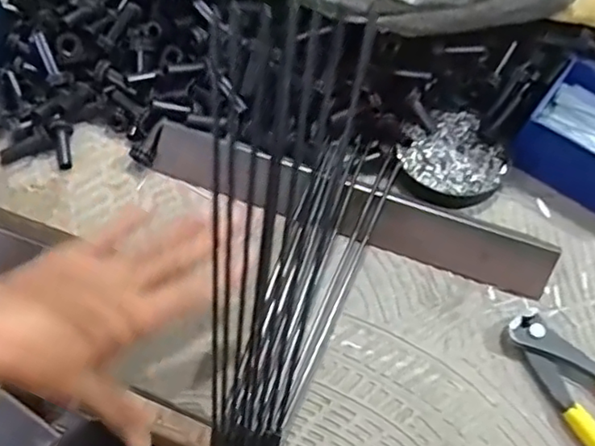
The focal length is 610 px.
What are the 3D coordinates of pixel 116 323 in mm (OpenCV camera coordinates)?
(-95, 53, 306)

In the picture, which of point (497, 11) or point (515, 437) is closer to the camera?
point (515, 437)

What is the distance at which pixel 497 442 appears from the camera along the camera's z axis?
364mm

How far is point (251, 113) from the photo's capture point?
454 millimetres

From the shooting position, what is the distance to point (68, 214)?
426mm

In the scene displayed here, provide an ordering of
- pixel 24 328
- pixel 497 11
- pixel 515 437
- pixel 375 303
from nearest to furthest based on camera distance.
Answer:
pixel 24 328 < pixel 515 437 < pixel 375 303 < pixel 497 11

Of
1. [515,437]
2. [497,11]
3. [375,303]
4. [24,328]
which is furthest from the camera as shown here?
[497,11]

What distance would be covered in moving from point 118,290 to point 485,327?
0.786 feet

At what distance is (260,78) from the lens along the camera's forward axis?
45.4cm

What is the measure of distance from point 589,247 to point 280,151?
23.2 centimetres

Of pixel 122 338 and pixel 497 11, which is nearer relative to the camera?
pixel 122 338

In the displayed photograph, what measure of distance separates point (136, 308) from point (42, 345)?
0.052 m

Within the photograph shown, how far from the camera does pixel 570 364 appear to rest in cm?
38.8

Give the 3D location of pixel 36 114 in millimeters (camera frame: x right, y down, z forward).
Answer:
(-192, -77, 446)

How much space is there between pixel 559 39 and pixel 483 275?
8.12 inches

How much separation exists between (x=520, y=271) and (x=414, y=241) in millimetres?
72

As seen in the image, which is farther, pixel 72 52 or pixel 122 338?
pixel 72 52

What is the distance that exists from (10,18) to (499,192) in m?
0.404

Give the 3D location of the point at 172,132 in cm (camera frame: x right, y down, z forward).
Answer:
(-9.3, -6.4, 45.0)

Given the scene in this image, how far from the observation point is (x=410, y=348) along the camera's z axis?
39.3 cm

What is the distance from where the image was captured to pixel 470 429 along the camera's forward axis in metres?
0.366

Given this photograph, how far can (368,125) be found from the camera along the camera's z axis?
46.8 centimetres

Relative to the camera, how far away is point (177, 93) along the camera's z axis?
17.89 inches
